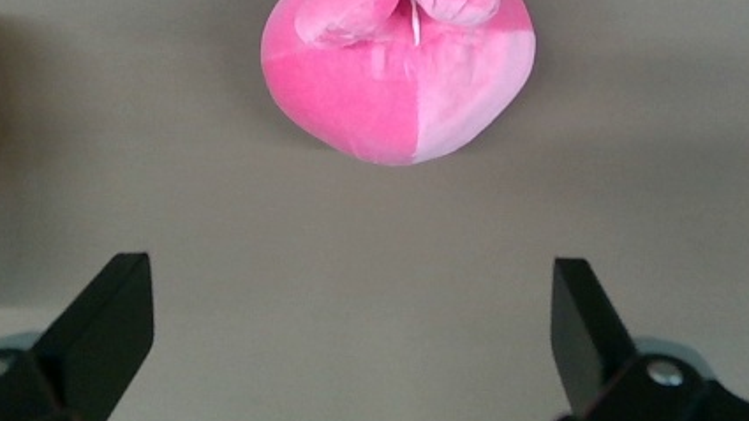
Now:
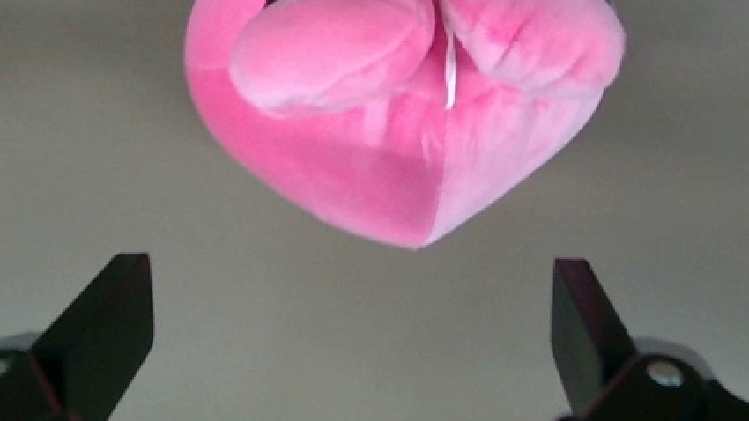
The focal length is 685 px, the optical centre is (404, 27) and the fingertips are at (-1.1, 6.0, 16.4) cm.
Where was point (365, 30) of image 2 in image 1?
out of view
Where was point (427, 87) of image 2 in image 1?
[403, 35]
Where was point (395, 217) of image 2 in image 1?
[394, 125]
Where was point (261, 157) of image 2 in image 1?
[313, 106]
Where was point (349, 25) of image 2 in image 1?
out of view
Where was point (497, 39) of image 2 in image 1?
out of view
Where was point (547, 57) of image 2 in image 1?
out of view
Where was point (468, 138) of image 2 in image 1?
[430, 62]
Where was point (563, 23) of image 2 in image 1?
out of view
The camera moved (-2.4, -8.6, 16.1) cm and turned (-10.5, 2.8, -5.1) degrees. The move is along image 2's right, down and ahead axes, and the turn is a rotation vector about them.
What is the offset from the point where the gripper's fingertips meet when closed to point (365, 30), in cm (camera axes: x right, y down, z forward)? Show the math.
In image 1: out of view, so can't triangulate
Depth by eye ≈ 17.2 cm
Right of the camera = (x - centre x) × depth / focal length = (365 - 404) × 17.2 / 685 = -1.0 cm
Down from the camera = (y - centre y) × depth / focal length = (30 - 27) × 17.2 / 685 = 0.1 cm
Offset = (right, down, depth) - fingertips = (-1.0, 0.1, 17.2) - (-1.1, 6.0, 16.4) = (0.1, -5.9, 0.8) cm
Is that point where the fingertips would close? no
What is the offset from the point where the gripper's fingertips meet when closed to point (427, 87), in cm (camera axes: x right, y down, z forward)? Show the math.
In image 1: (403, 35)
Lens distortion: small
Corrected for the turn = (403, 35) rotated by (10.5, -2.8, 5.1) degrees = (374, -93)
Shift in y = -93 - 87 = -180 px
Pixels from centre = -93 - 27 = -120 px
Depth = (focal length × move down - pixels from centre × move ahead) / shift = (685 × (-8.6) - (-120) × 16.1) / (-180) = (-5891 - (-1932)) / (-180) = -3959 / (-180) = 22.0 cm
Right of the camera = (x - centre x) × depth / focal length = (427 - 404) × 22.0 / 685 = 0.7 cm
Down from the camera = (y - centre y) × depth / focal length = (87 - 27) × 22.0 / 685 = 1.9 cm
Offset = (right, down, depth) - fingertips = (0.7, 1.9, 22.0) - (-1.1, 6.0, 16.4) = (1.8, -4.1, 5.6) cm
Is that point where the fingertips would close? no
